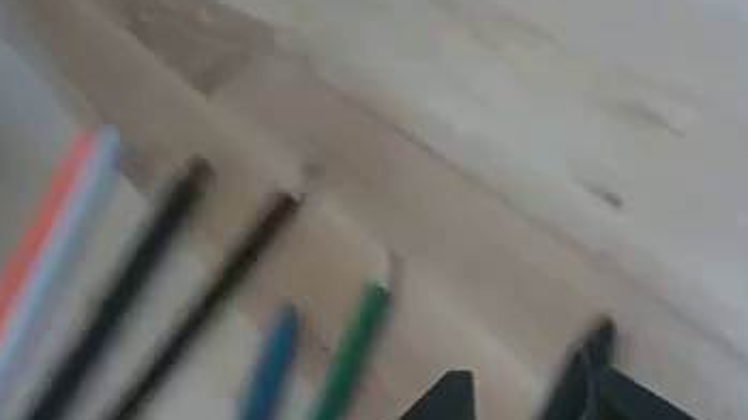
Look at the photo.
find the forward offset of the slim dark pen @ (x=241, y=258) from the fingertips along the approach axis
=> Roughly 4.7 inches.
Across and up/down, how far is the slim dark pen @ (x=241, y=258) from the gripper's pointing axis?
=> Left by 3.3 inches and down by 0.8 inches.
